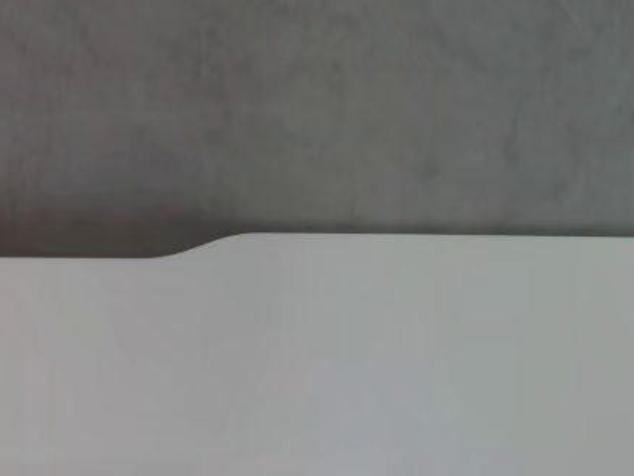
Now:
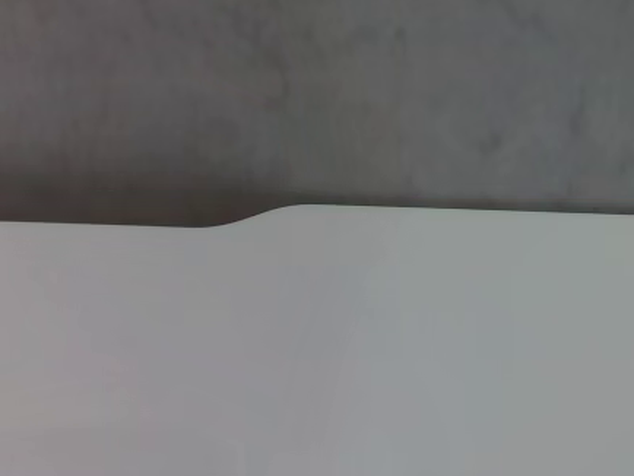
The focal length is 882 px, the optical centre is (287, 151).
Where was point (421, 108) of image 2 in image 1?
[360, 138]
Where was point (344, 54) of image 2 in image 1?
[283, 87]
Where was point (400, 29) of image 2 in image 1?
[337, 62]
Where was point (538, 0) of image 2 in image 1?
[467, 32]
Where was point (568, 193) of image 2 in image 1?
[506, 217]
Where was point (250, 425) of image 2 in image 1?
[196, 456]
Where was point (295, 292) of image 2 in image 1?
[241, 321]
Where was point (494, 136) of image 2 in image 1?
[432, 163]
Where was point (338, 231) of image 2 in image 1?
[283, 259]
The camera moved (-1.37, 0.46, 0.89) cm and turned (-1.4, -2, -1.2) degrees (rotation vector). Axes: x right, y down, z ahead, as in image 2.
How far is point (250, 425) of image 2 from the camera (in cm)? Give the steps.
Match in image 1: (196, 456)
Lens distortion: small
Corrected for the turn = (196, 456) rotated by (1.4, 2, 1.2) degrees = (222, 430)
Disparity in x = 222 - 250 = -28 px
Pixels from centre = 222 - 287 = -65 px
Depth = (focal length · move right - pixels from centre · move ahead) / disparity = (882 · (-1.37) - (-65) · 0.89) / (-28) = (-1208.34 - (-57.85)) / (-28) = -1150.49 / (-28) = 41.1 cm
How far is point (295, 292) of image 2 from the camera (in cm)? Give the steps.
Match in image 1: (241, 321)
Lens distortion: small
Corrected for the turn = (241, 321) rotated by (1.4, 2, 1.2) degrees = (269, 298)
Disparity in x = 269 - 295 = -26 px
Pixels from centre = 269 - 287 = -18 px
Depth = (focal length · move right - pixels from centre · move ahead) / disparity = (882 · (-1.37) - (-18) · 0.89) / (-26) = (-1208.34 - (-16.02)) / (-26) = -1192.32 / (-26) = 45.9 cm
